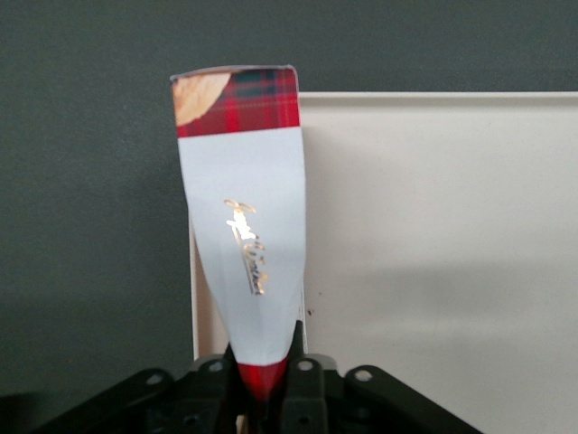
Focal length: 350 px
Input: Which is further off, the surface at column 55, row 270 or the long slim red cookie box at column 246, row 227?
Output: surface at column 55, row 270
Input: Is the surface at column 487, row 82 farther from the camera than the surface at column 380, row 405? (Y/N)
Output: Y.
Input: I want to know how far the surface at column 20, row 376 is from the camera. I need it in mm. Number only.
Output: 207
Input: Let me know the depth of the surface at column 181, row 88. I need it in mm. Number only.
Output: 102
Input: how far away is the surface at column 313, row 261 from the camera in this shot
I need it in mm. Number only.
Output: 208
